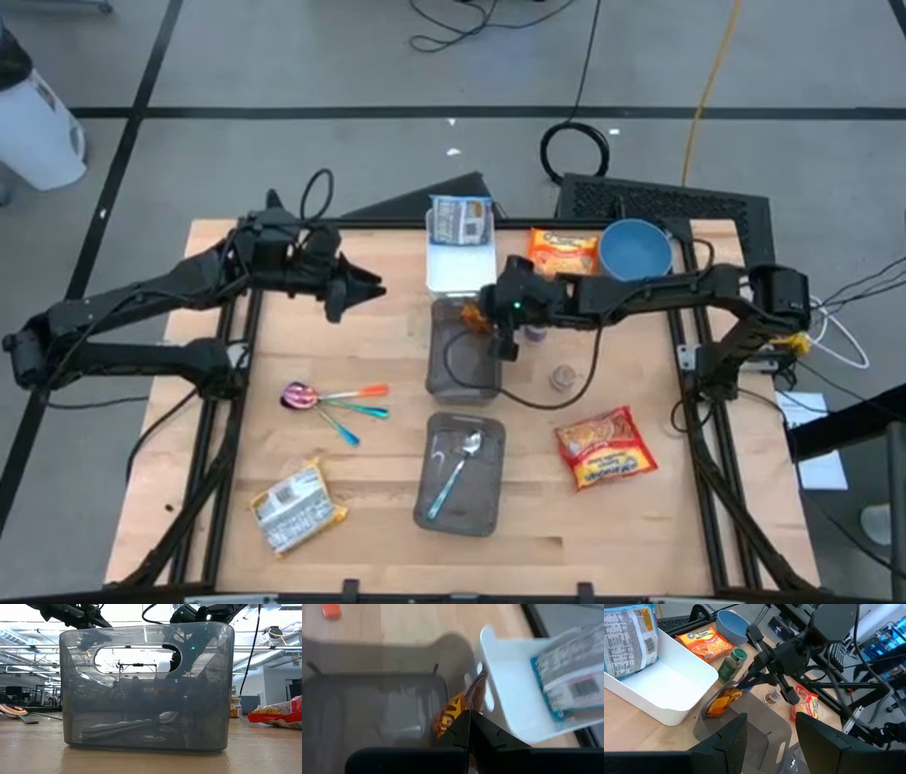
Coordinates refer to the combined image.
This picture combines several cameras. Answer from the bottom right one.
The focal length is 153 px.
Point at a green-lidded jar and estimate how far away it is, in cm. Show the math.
Position in the image: (731, 663)
Endpoints: (720, 680), (743, 650)
Apparent size = sqrt((743 - 720)^2 + (680 - 650)^2) = 38 px
Actual size: about 10.5 cm
Depth = focal length * actual size / apparent size = 153 * 10.5 / 38 = 42.3 cm
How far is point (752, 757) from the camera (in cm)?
35.7
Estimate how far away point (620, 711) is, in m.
0.269
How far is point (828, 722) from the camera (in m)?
0.647
